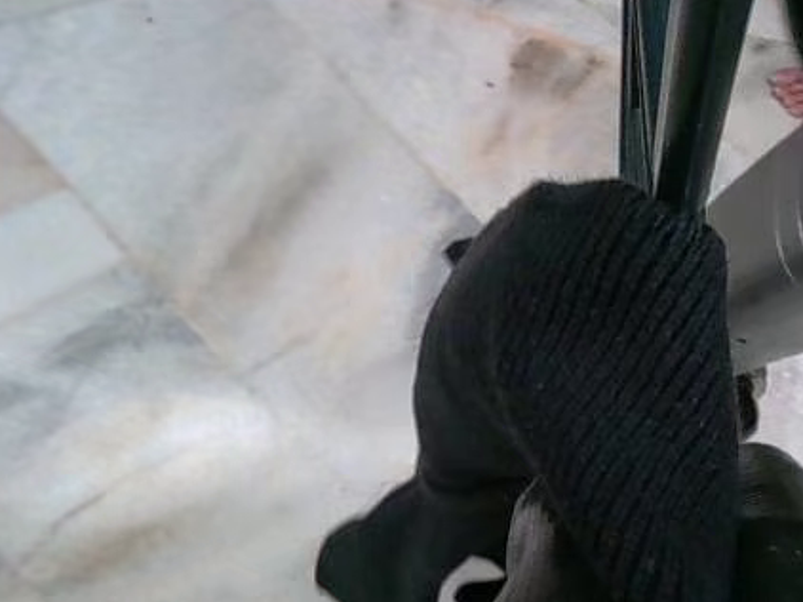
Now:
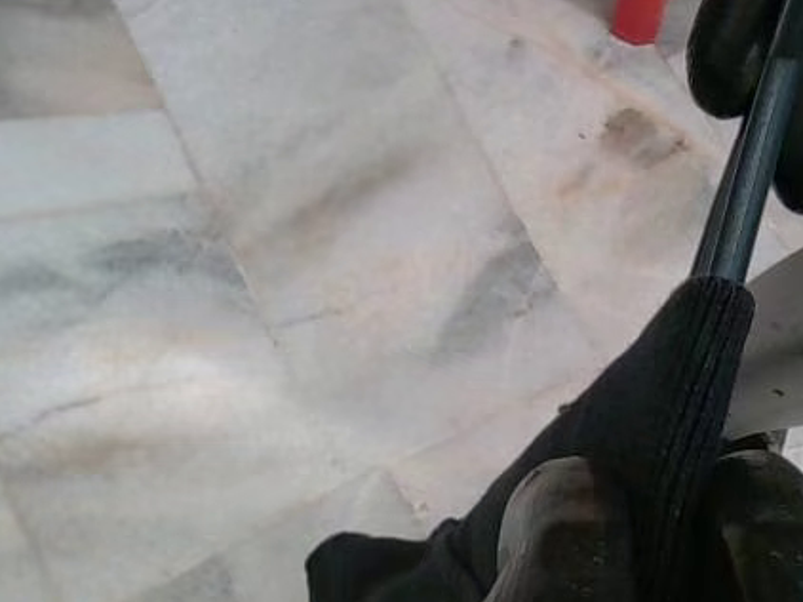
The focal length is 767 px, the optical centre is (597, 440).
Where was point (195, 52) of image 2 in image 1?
[76, 115]
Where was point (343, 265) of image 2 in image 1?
[293, 292]
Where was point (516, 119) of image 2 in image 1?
[419, 86]
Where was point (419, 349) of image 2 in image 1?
[392, 354]
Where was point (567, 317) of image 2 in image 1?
hidden
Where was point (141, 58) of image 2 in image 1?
[25, 138]
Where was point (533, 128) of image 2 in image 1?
[439, 91]
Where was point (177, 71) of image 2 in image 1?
[66, 141]
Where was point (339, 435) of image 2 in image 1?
[341, 462]
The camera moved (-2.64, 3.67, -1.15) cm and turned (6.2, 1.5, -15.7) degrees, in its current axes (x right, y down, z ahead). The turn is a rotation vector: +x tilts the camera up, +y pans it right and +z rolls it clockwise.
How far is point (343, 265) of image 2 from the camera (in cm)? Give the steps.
Match in image 1: (293, 292)
Lens distortion: small
With the camera's turn undone = (293, 292) rotated by (-6.2, -1.5, 15.7) degrees = (316, 296)
Shift in y = 296 - 265 = 31 px
Pixels from centre = 296 - 440 = -144 px
Depth = (focal length · move down - pixels from centre · move ahead) / shift = (767 · 3.67 - (-144) · (-1.15)) / 31 = (2814.89 - 165.6) / 31 = 2649.29 / 31 = 85.5 cm
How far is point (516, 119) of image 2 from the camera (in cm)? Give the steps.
Match in image 1: (419, 86)
Lens distortion: small
With the camera's turn undone = (419, 86) rotated by (-6.2, -1.5, 15.7) degrees = (494, 144)
Shift in y = 144 - 119 = 25 px
Pixels from centre = 144 - 440 = -296 px
Depth = (focal length · move down - pixels from centre · move ahead) / shift = (767 · 3.67 - (-296) · (-1.15)) / 25 = (2814.89 - 340.4) / 25 = 2474.49 / 25 = 99.0 cm
